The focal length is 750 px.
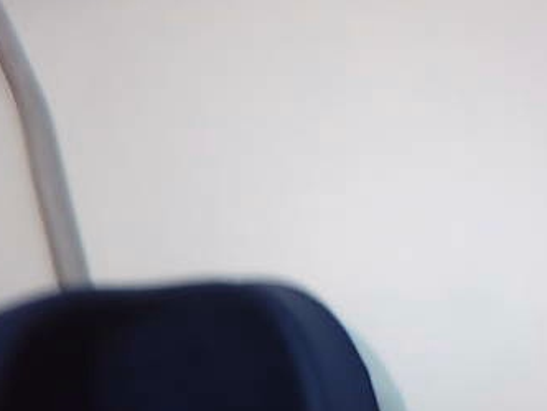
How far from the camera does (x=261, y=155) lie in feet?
0.667

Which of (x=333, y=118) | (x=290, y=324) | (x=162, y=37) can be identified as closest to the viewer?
(x=290, y=324)

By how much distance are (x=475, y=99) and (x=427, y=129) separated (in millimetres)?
14

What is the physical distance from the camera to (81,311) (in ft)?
0.521

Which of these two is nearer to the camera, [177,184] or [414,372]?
[414,372]

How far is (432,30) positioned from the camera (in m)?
0.202

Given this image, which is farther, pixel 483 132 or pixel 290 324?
pixel 483 132

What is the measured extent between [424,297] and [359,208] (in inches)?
1.17

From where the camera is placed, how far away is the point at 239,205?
0.197 metres

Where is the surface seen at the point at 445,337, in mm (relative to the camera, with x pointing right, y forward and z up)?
(37, 157, -28)

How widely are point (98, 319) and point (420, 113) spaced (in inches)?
3.65

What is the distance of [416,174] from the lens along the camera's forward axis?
0.593ft

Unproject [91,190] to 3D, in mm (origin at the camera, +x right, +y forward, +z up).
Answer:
(-52, 222, 4)

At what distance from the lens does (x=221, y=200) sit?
0.660 feet

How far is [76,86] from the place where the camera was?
249 millimetres

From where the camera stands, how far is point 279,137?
204mm

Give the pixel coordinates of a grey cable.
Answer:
(10, 55)

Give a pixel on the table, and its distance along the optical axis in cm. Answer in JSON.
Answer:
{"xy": [534, 155], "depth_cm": 17.0}
